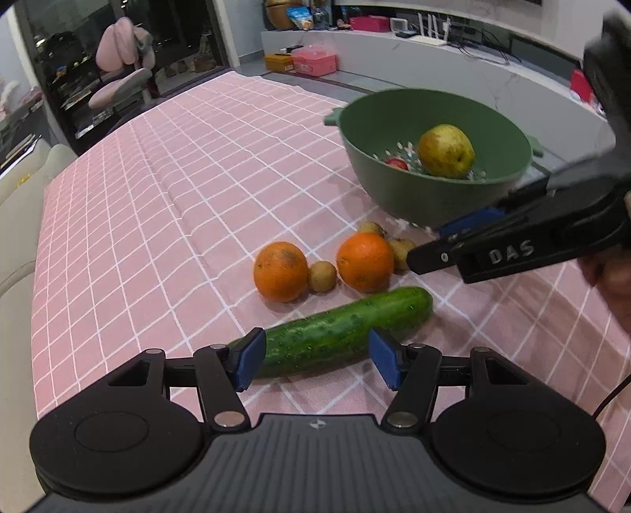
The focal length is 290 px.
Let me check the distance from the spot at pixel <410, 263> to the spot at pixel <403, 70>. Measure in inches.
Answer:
distance from the spot at pixel <410, 263> to the spot at pixel <403, 70> is roughly 66.7 inches
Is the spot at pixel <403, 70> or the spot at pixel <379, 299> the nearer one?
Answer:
Of the spot at pixel <379, 299> and the spot at pixel <403, 70>, the one nearer the lens is the spot at pixel <379, 299>.
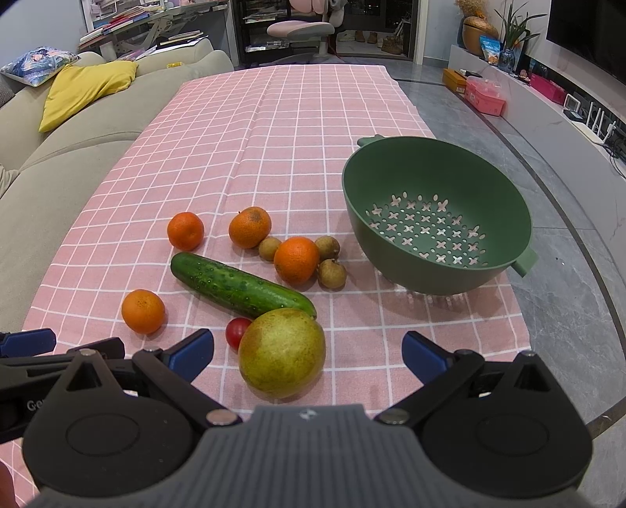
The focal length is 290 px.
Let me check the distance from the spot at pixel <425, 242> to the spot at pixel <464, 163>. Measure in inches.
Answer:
distance from the spot at pixel <425, 242> to the spot at pixel <464, 163> is roughly 4.4 inches
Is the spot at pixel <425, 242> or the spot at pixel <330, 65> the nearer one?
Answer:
Of the spot at pixel <330, 65> and the spot at pixel <425, 242>, the one nearer the lens is the spot at pixel <425, 242>.
